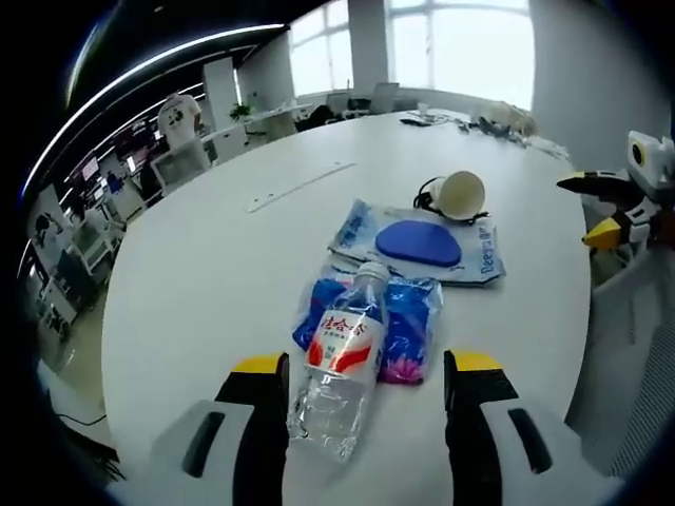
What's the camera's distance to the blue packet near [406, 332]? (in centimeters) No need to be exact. Estimated at 19 centimeters.
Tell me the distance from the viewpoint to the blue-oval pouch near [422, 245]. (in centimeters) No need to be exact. I'd say 28 centimeters.
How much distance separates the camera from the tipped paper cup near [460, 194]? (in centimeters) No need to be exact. The depth is 28 centimeters.
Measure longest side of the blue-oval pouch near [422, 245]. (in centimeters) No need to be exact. It's 11 centimeters long.
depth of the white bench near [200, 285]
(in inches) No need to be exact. The white bench near [200, 285] sits about 11 inches away.
